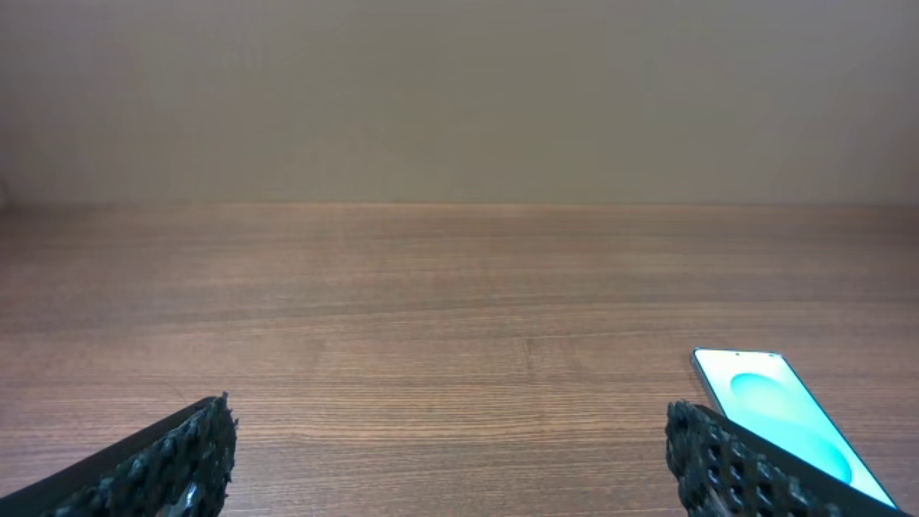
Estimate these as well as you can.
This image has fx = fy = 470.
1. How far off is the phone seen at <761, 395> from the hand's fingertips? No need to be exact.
Around 32 cm.
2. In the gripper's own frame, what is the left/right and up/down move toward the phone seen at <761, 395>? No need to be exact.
Right 21 cm / down 16 cm.
